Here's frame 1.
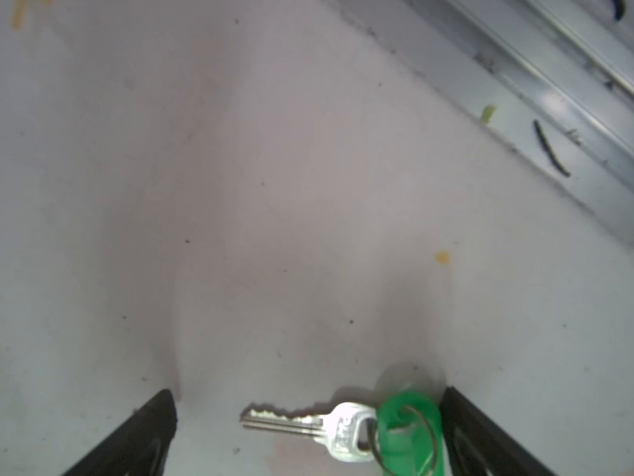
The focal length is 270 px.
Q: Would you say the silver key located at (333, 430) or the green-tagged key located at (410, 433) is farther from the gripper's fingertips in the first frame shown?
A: The green-tagged key.
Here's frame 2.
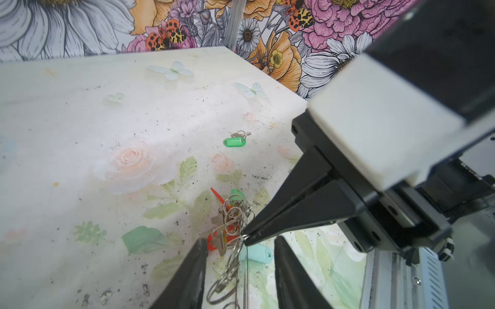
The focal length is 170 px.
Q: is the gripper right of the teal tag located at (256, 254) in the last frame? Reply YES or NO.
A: NO.
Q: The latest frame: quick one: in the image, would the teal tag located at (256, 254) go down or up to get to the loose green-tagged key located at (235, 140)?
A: Up.
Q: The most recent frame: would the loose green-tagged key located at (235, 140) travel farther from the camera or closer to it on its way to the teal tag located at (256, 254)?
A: Closer.
